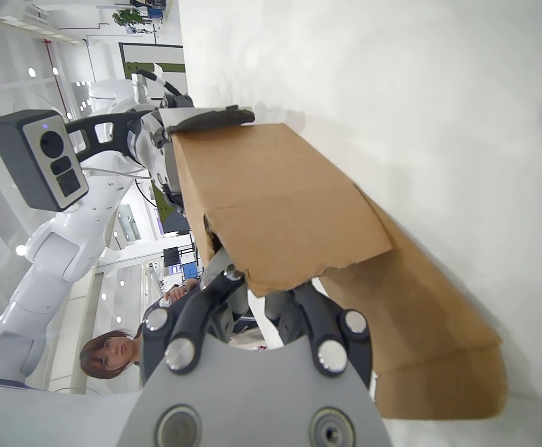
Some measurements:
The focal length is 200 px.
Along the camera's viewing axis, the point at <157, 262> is 5668 millimetres out.
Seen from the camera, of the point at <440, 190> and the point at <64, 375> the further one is the point at <64, 375>.
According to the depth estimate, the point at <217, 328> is 70 millimetres from the camera.
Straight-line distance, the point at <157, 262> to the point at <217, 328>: 6529 millimetres.
